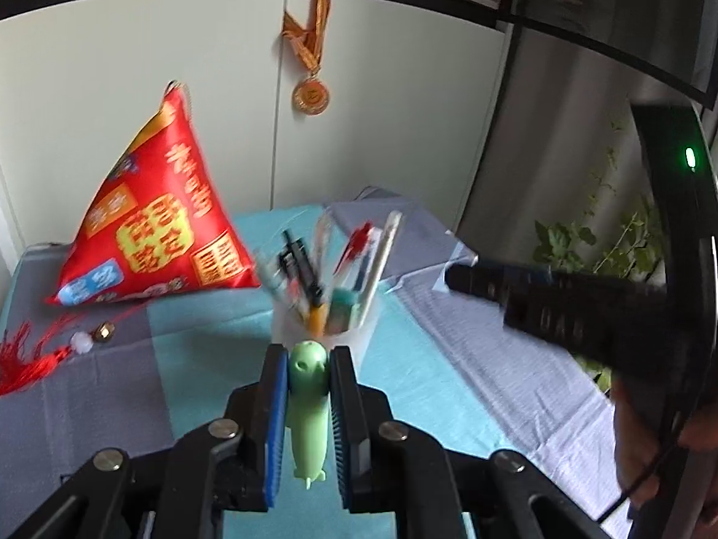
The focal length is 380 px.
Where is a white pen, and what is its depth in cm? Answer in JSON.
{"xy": [374, 275], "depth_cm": 25.8}
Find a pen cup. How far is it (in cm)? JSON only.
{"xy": [288, 330], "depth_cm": 24.4}
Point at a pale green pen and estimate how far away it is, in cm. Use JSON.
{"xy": [309, 358], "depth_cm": 11.6}
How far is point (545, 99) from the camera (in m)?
0.706
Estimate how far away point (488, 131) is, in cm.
85.7
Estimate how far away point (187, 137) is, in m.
0.314
